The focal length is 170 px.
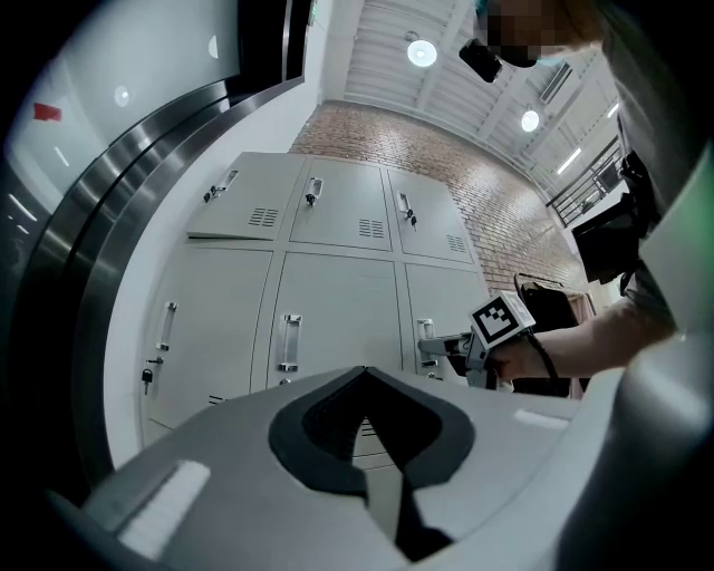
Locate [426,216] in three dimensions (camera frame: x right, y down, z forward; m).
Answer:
(0.229, -0.223, 0.526)

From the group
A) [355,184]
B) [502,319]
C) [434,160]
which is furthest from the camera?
[434,160]

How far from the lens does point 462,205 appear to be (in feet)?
4.658

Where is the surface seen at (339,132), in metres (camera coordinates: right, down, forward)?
(-0.229, -1.791, 1.597)

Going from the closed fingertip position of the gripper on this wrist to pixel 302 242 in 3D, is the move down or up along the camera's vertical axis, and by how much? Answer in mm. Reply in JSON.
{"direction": "up", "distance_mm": 150}

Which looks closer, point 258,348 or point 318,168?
point 258,348

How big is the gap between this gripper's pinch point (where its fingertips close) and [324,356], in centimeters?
21.9

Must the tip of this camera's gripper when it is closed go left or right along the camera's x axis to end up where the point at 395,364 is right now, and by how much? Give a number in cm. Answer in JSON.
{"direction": "right", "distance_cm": 6.6}

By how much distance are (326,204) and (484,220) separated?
68.43 inches

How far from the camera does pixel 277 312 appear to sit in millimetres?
312

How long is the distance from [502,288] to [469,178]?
158.3 centimetres

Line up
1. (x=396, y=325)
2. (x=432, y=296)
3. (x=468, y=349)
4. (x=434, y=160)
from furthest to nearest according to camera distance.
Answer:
(x=434, y=160) > (x=432, y=296) > (x=396, y=325) > (x=468, y=349)

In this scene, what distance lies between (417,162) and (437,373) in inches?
81.64

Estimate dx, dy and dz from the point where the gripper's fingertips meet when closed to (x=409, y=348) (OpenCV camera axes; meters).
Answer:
(0.100, 0.087, 0.225)

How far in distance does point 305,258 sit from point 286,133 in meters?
1.443

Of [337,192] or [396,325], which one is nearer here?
[396,325]

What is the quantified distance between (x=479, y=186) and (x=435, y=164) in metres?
0.673

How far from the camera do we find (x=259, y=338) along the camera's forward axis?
285mm

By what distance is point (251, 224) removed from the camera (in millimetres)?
375

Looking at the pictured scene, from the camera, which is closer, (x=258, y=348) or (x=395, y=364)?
(x=258, y=348)

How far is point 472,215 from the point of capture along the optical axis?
4.566 feet

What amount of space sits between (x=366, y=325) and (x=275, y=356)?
18.9 cm

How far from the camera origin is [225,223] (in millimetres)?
356

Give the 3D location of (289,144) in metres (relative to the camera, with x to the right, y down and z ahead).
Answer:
(-0.643, -1.281, 1.231)

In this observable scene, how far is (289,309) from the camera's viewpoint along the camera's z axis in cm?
32.0

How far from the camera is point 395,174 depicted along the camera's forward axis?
60.2cm

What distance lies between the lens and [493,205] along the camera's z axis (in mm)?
1636
